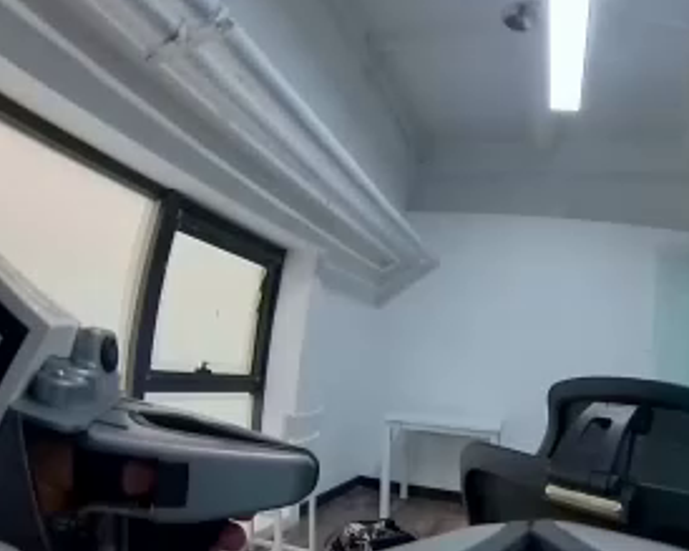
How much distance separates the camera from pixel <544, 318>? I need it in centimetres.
Depth: 258.4 centimetres.

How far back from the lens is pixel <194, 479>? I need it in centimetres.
Close to 12.5 centimetres.

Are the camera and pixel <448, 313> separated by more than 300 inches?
no

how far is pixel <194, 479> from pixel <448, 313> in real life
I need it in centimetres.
Estimated: 303.4 centimetres.

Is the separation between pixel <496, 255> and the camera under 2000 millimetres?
no

